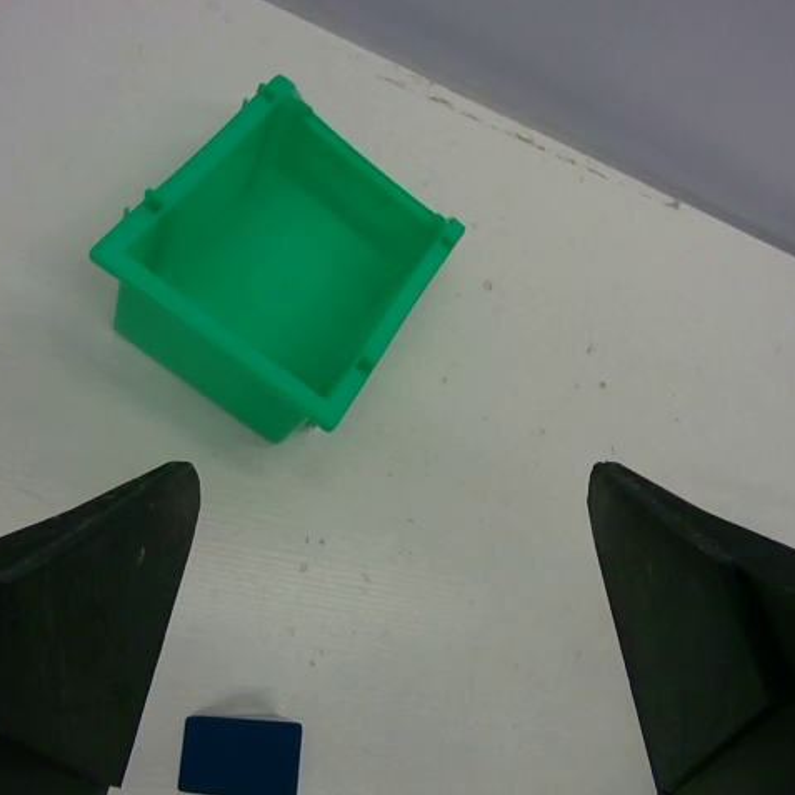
Could you tell me the width of the green plastic bin? In centimetres, please. Leave out the unit.
=> 12.0
Compare the depth of the green plastic bin and the larger blue block; which is closer to the camera?
=> larger blue block
